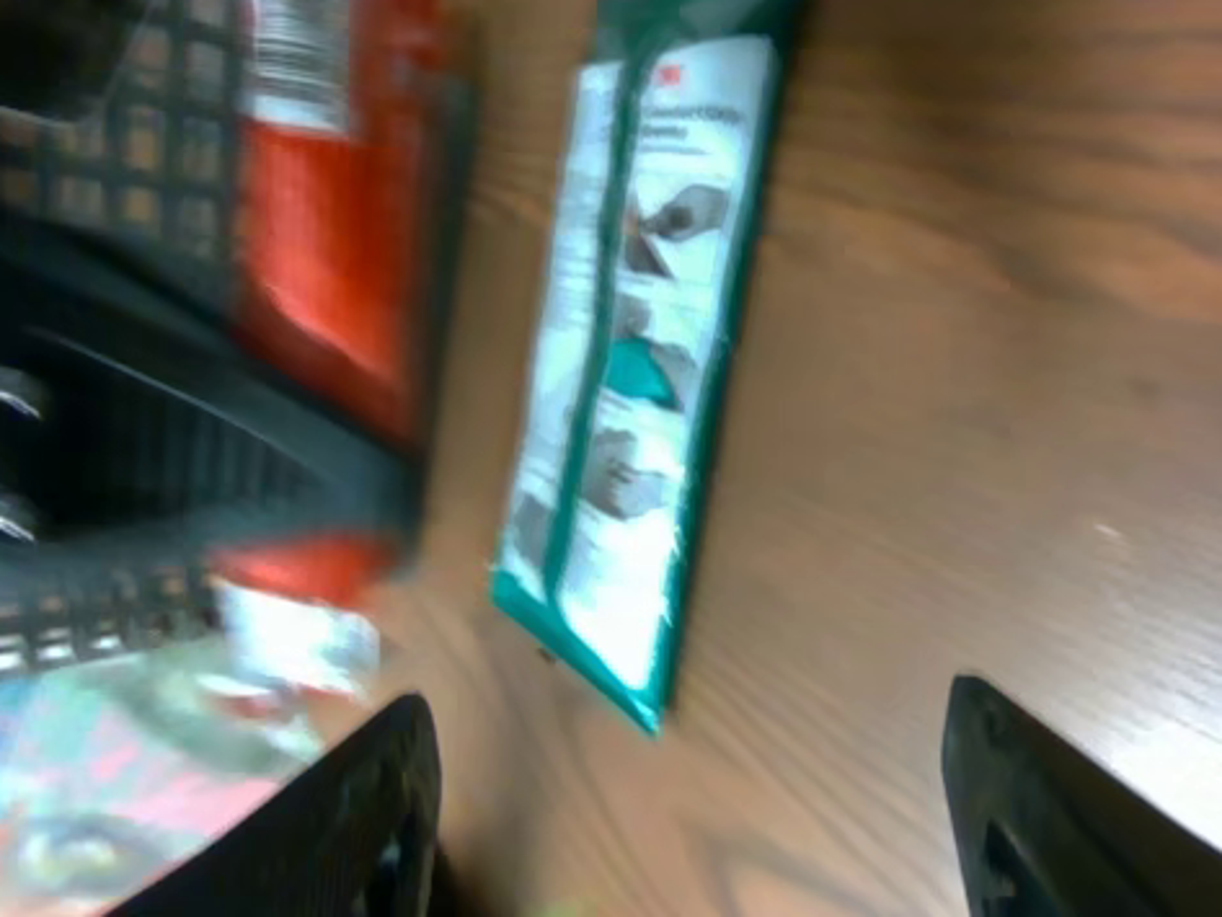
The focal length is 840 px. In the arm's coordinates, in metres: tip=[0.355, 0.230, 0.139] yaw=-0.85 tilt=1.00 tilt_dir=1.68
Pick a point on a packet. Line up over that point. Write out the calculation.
Packet: at (693, 42)
Going straight down, the gripper lands at: (1198, 639)
Gap right in the picture ≈ -0.156 m
Gap up in the picture ≈ 0.203 m
Picture right, in the arm's axes = (cos(yaw), sin(yaw)) = (cos(-0.85), sin(-0.85)) = (0.660, -0.751)
Picture up, in the arm's axes = (-sin(yaw), cos(yaw)) = (0.751, 0.660)
Move = gap right * picture right + gap up * picture up = -0.156 * (0.660, -0.751) + 0.203 * (0.751, 0.660) = (0.049, 0.251) m
New position = tip + move = (0.355, 0.230) + (0.049, 0.251) = (0.404, 0.481) m
Distance to move = sqrt(0.049^2 + 0.251^2) = 0.256 m
Already lined up (within 0.02 m)? 0.256 >= 0.02, so no
